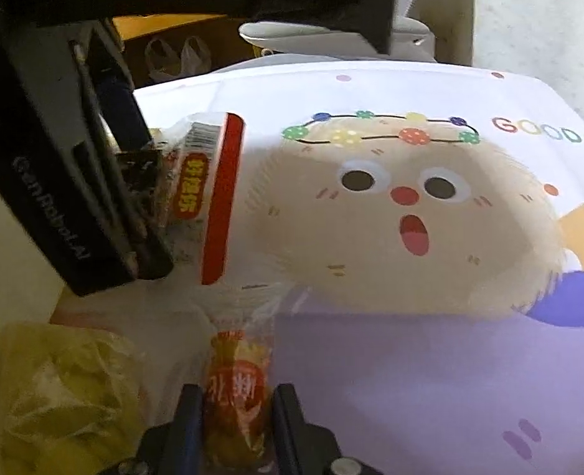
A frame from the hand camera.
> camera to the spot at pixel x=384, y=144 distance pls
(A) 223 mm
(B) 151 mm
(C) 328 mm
A
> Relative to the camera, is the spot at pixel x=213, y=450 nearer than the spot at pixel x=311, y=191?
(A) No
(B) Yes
B
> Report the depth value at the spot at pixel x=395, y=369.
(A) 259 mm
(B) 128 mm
B
